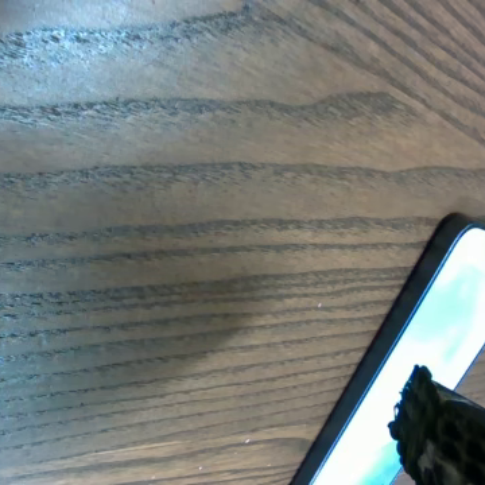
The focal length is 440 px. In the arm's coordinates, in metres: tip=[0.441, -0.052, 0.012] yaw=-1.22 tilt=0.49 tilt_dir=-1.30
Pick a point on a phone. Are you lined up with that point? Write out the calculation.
Phone: at (477, 263)
Spot straight below the gripper: (153, 335)
Gap right in the picture ~ 0.128 m
Gap up in the picture ~ -0.008 m, ignoring height (the point only appears above the landing spot because of the viewpoint)
Picture right, in the arm's axes = (cos(yaw), sin(yaw)) = (cos(-1.22), sin(-1.22)) = (0.344, -0.939)
Picture up, in the arm's axes = (-sin(yaw), cos(yaw)) = (0.939, 0.344)
Move = gap right * picture right + gap up * picture up = 0.128 * (0.344, -0.939) + (-0.008) * (0.939, 0.344) = (0.037, -0.123) m
New position = tip + move = (0.441, -0.052) + (0.037, -0.123) = (0.478, -0.175) m
Length of the move = sqrt(0.037**2 + (-0.123)**2) = 0.128 m
Lined up (within 0.02 m)? 0.128 >= 0.02, so no
